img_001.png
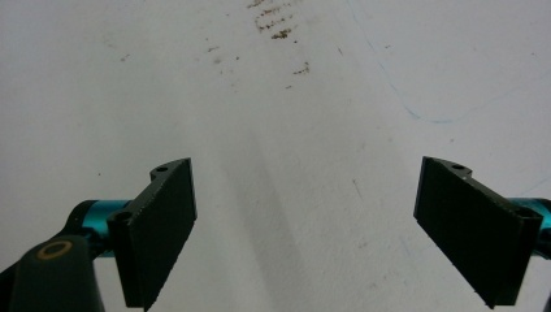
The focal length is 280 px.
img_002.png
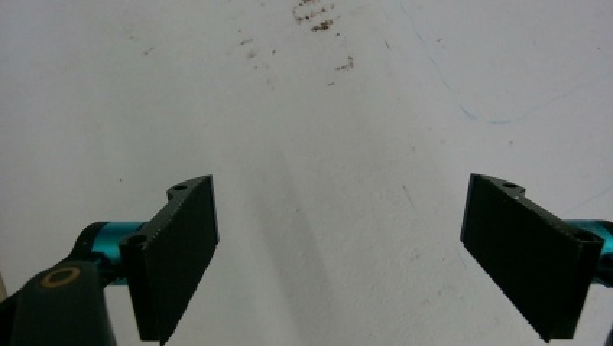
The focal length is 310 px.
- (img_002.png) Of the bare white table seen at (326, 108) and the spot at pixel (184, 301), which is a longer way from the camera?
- Of the bare white table seen at (326, 108) and the spot at pixel (184, 301), the more distant from the viewpoint is the bare white table seen at (326, 108).
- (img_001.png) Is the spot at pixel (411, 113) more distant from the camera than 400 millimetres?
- No.
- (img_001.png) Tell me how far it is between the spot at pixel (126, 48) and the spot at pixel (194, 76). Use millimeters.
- The straight-line distance between the spot at pixel (126, 48) and the spot at pixel (194, 76) is 55 millimetres.
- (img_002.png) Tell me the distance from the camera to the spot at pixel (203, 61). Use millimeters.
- Measured from the camera, the spot at pixel (203, 61) is 209 millimetres away.
